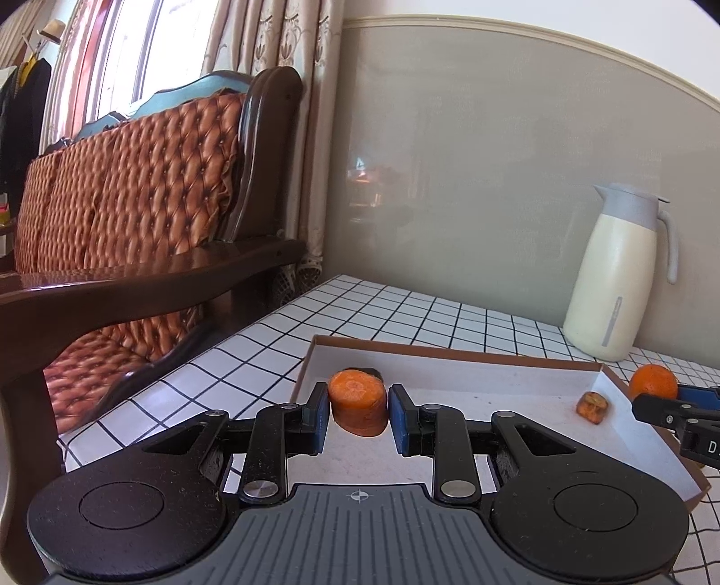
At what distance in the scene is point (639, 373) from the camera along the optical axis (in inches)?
6.92

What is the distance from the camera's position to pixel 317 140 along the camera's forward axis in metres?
0.58

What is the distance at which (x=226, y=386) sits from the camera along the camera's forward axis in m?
0.29

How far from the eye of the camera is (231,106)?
1.605 feet

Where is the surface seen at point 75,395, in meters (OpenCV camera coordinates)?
(-0.459, 0.136, 0.386)

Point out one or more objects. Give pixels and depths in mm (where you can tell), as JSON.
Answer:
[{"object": "mandarin", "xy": [652, 382]}, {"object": "wooden armchair", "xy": [135, 233], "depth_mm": 564}, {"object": "shallow brown-rimmed box", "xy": [450, 355], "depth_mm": 310}, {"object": "carrot chunk", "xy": [359, 400], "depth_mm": 132}]

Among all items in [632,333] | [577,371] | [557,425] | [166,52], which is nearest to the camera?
[557,425]

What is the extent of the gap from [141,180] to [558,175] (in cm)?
81.6

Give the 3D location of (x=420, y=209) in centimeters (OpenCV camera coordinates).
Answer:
(11.4, -19.0, 60.6)

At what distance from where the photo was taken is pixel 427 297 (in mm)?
594

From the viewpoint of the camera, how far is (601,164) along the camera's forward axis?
44.8cm

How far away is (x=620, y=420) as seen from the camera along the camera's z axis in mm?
261

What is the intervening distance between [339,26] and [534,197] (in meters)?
0.51

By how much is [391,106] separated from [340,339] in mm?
494

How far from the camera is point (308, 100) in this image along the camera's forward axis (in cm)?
55.5

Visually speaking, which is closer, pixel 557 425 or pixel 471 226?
pixel 557 425

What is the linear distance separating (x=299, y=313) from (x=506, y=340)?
30.2 centimetres

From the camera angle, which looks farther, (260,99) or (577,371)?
(260,99)
